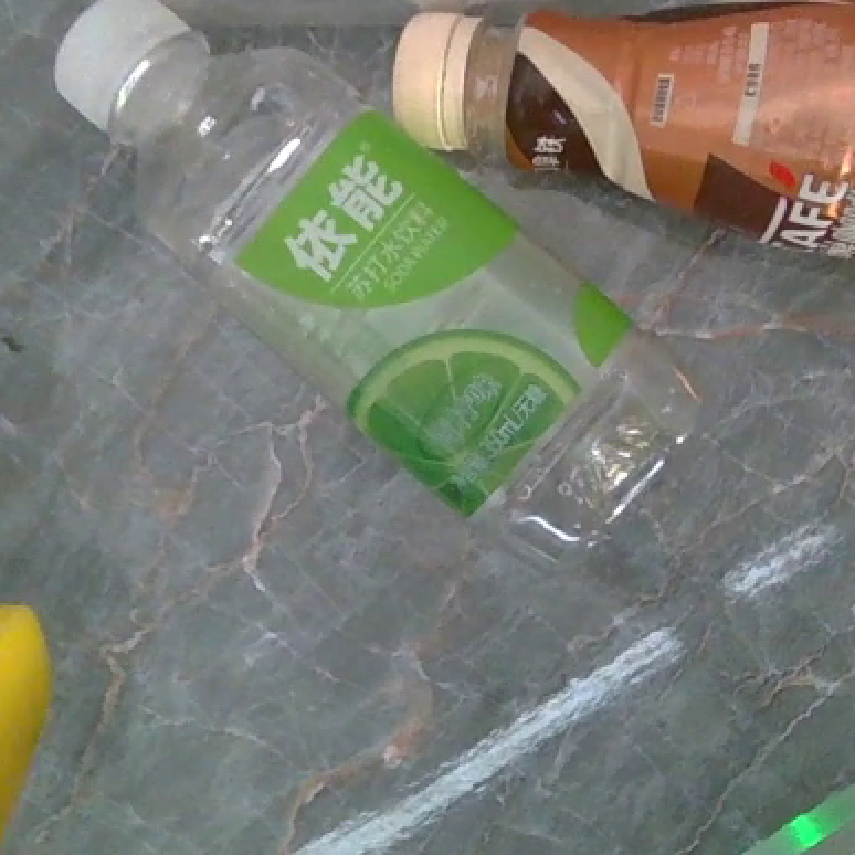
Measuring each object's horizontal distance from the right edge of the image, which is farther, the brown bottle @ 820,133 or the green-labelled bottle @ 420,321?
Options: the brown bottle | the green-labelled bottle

the green-labelled bottle

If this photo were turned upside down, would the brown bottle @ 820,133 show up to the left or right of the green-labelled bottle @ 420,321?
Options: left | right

left

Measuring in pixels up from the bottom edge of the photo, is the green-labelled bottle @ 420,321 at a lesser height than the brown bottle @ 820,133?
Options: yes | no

yes

